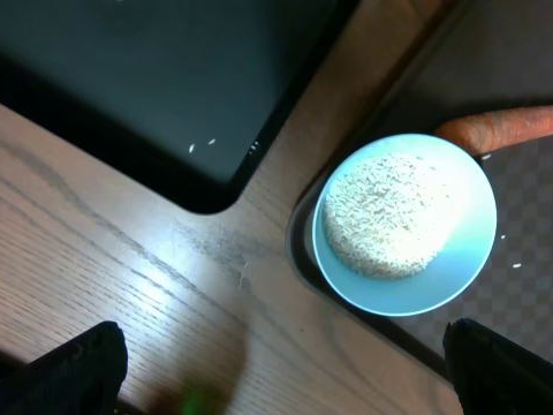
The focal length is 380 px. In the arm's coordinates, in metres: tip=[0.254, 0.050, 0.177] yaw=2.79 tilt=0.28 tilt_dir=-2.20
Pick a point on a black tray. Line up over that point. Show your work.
Black tray: at (516, 52)
Going straight down, the gripper lands at: (260, 207)
Error right in the image ≈ 0.182 m
Error up in the image ≈ 0.115 m
Image right, in the arm's axes = (cos(yaw), sin(yaw)) = (cos(2.79), sin(2.79)) = (-0.939, 0.344)
Image up, in the arm's axes = (-sin(yaw), cos(yaw)) = (-0.344, -0.939)
Move = error right × image right + error up × image up = 0.182 × (-0.939, 0.344) + 0.115 × (-0.344, -0.939) = (-0.210, -0.045) m
Target = tip + move = (0.254, 0.050) + (-0.210, -0.045) = (0.044, 0.005) m
Length of the move = √((-0.210)² + (-0.045)²) = 0.215 m
Lined up already (within 0.02 m)? 0.215 ≥ 0.02, so no
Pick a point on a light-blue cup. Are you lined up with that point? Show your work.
Light-blue cup: at (409, 295)
Going straight down, the gripper lands at: (260, 207)
Error right in the image ≈ 0.104 m
Error up in the image ≈ -0.057 m
Image right, in the arm's axes = (cos(yaw), sin(yaw)) = (cos(2.79), sin(2.79)) = (-0.939, 0.344)
Image up, in the arm's axes = (-sin(yaw), cos(yaw)) = (-0.344, -0.939)
Move = error right × image right + error up × image up = 0.104 × (-0.939, 0.344) + (-0.057) × (-0.344, -0.939) = (-0.078, 0.089) m
Target = tip + move = (0.254, 0.050) + (-0.078, 0.089) = (0.176, 0.139) m
Length of the move = √((-0.078)² + 0.089²) = 0.118 m
Lined up (within 0.02 m)? 0.118 ≥ 0.02, so no
